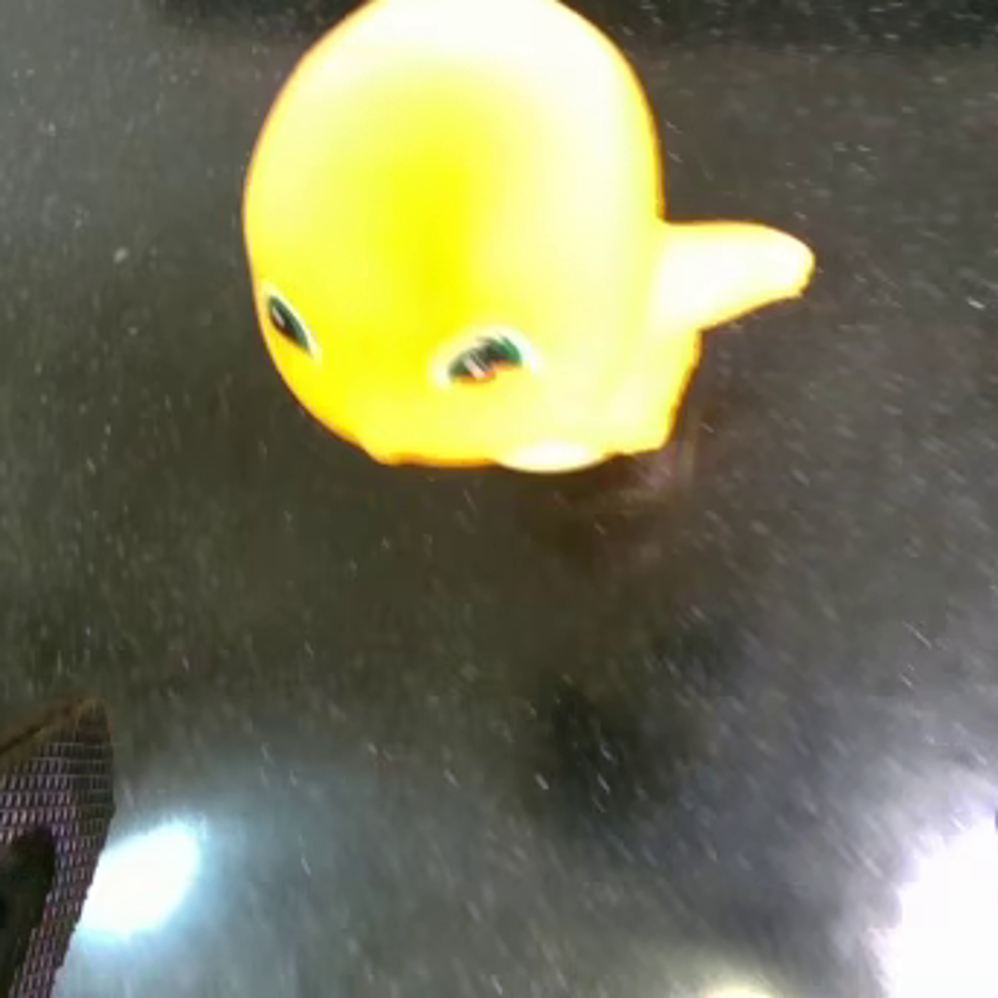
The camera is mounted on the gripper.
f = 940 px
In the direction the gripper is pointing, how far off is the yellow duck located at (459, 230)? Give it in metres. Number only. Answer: 0.053
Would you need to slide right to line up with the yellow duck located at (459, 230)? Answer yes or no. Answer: No
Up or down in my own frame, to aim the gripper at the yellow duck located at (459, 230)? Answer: up
